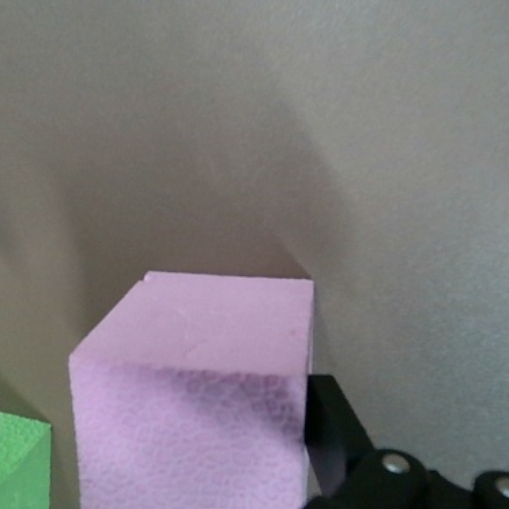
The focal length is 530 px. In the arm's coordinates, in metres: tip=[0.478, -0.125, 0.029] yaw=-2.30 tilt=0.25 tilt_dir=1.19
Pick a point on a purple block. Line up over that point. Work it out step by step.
Purple block: at (188, 379)
Where the gripper would land: (152, 401)
Gap right in the picture ≈ 0.019 m
Gap up in the picture ≈ 0.025 m
Picture right, in the arm's axes = (cos(yaw), sin(yaw)) = (cos(-2.30), sin(-2.30)) = (-0.666, -0.746)
Picture up, in the arm's axes = (-sin(yaw), cos(yaw)) = (0.746, -0.666)
Move = gap right * picture right + gap up * picture up = 0.019 * (-0.666, -0.746) + 0.025 * (0.746, -0.666) = (0.006, -0.031) m
Goal = tip + move = (0.478, -0.125) + (0.006, -0.031) = (0.484, -0.156) m
Distance to move = sqrt(0.006^2 + (-0.031)^2) = 0.032 m
Lined up already (within 0.02 m)? 0.032 >= 0.02, so no
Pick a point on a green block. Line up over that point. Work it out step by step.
Green block: at (10, 487)
Where the gripper would land: (152, 401)
Gap right in the picture ≈ -0.060 m
Gap up in the picture ≈ -0.048 m
Picture right, in the arm's axes = (cos(yaw), sin(yaw)) = (cos(-2.30), sin(-2.30)) = (-0.666, -0.746)
Picture up, in the arm's axes = (-sin(yaw), cos(yaw)) = (0.746, -0.666)
Move = gap right * picture right + gap up * picture up = -0.060 * (-0.666, -0.746) + (-0.048) * (0.746, -0.666) = (0.004, 0.077) m
Goal = tip + move = (0.478, -0.125) + (0.004, 0.077) = (0.482, -0.048) m
Distance to move = sqrt(0.004^2 + 0.077^2) = 0.077 m
Lined up already (within 0.02 m)? 0.077 >= 0.02, so no
